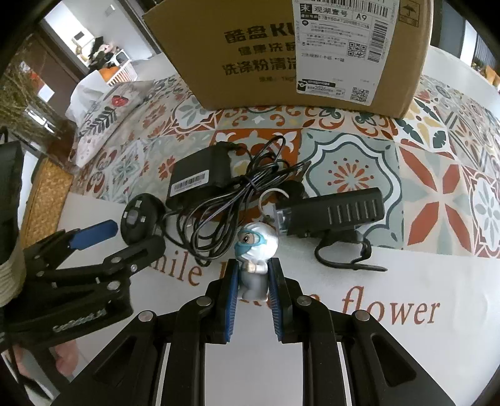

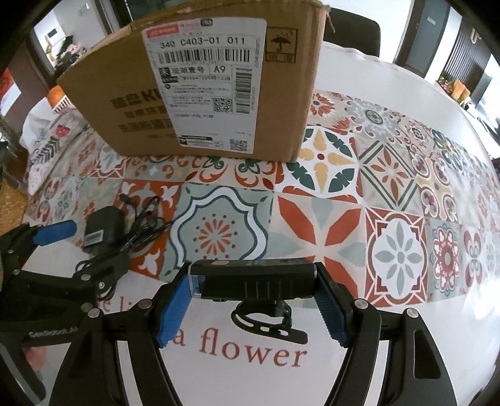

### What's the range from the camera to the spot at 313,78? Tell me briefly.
About 9.3 cm.

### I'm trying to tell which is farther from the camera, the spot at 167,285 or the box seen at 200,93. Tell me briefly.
I'd go with the box seen at 200,93.

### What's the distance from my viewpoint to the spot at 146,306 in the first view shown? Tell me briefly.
It's 15.0 cm away.

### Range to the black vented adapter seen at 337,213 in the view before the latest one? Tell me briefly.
It's 10.3 cm away.

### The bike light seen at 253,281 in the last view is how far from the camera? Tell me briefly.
The camera is 10.0 cm from the bike light seen at 253,281 in the last view.

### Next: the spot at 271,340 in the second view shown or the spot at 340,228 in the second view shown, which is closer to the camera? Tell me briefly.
Closer: the spot at 271,340 in the second view shown

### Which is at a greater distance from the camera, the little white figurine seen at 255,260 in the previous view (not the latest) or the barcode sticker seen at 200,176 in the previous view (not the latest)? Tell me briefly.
My answer is the barcode sticker.

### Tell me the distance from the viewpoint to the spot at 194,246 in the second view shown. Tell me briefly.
Roughly 16.6 cm from the viewpoint.

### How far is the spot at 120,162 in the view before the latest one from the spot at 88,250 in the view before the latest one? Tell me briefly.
Best guess: 14.2 cm.

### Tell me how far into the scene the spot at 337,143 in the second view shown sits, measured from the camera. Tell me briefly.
Close to 19.8 cm.

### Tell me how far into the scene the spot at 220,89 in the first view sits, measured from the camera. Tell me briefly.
17.1 cm.

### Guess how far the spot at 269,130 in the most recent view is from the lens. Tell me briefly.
It's about 14.5 cm away.

